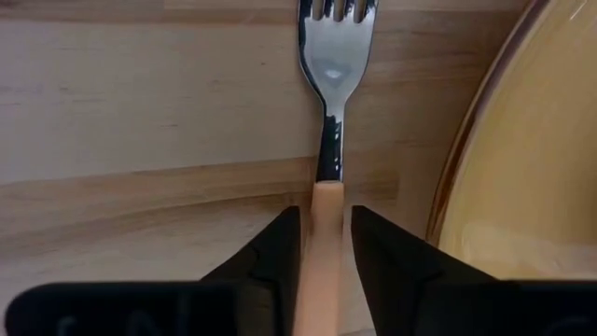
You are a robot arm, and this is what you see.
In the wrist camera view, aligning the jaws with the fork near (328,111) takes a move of 0.2 cm to the left and 4.1 cm up.
